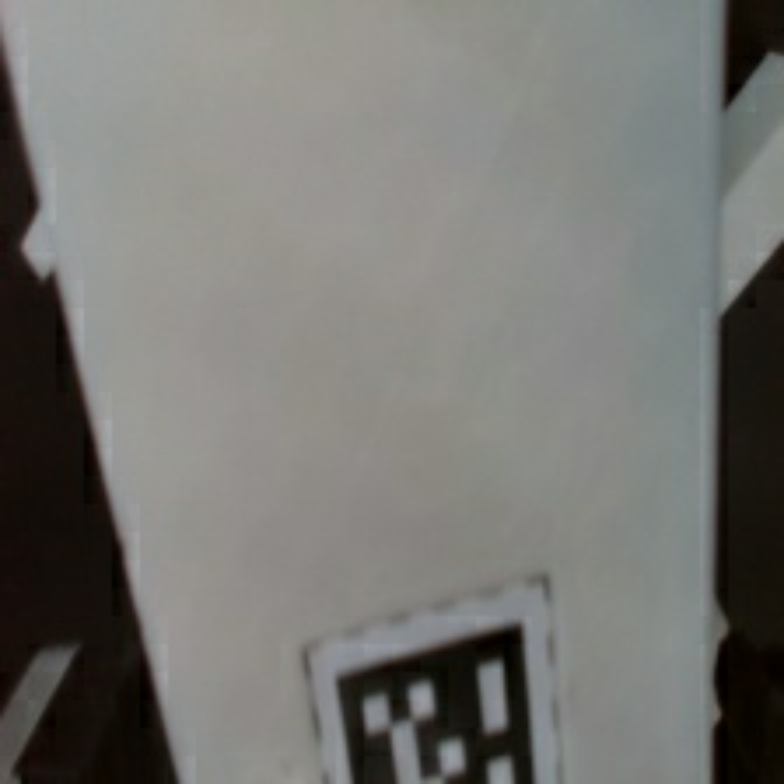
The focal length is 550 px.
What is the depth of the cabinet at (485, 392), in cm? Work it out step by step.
Physical span ≈ 5.4 cm
Edges: (89, 392), (712, 392)
Span in pixels = 712 - 89 = 623 px
Depth = focal length × physical span / span in pixels = 550 × 5.4 / 623 = 4.8 cm
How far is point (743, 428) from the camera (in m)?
0.232
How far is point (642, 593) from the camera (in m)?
0.056
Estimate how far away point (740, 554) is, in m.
0.246
